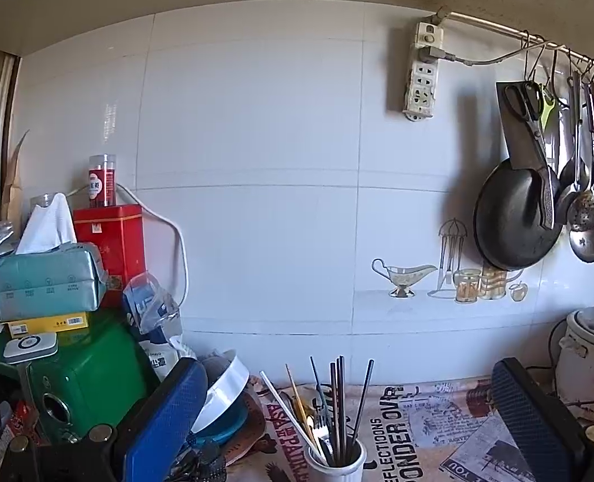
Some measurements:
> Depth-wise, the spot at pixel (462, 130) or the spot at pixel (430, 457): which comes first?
The spot at pixel (430, 457).
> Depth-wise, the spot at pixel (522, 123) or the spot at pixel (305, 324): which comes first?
The spot at pixel (522, 123).
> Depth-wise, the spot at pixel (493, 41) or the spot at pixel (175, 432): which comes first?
The spot at pixel (175, 432).
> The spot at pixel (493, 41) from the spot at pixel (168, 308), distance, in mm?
Approx. 818mm.
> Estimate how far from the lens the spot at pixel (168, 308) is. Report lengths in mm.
Approx. 545mm.
